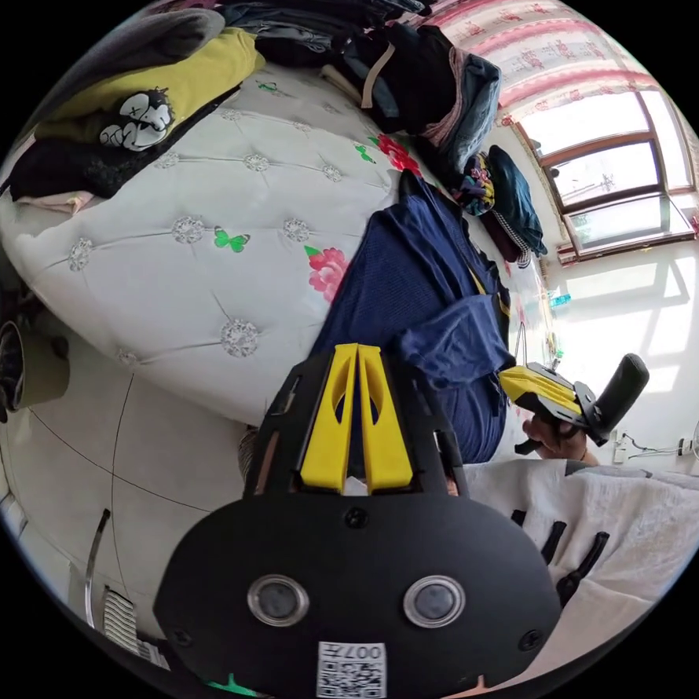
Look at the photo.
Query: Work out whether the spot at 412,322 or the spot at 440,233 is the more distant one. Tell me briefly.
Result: The spot at 440,233 lies farther out.
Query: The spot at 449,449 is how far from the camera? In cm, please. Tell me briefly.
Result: I'd say 6.8 centimetres.
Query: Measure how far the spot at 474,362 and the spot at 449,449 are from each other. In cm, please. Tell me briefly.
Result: ~41.6 centimetres
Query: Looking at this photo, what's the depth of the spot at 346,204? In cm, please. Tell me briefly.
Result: Looks like 28.9 centimetres.
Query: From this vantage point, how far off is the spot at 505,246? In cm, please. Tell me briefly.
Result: The camera is 67.9 centimetres from the spot at 505,246.
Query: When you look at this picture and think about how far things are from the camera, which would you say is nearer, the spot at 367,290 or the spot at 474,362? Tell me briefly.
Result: That would be the spot at 367,290.
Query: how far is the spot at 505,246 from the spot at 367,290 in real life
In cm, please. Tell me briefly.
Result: Straight line: 78.1 centimetres.
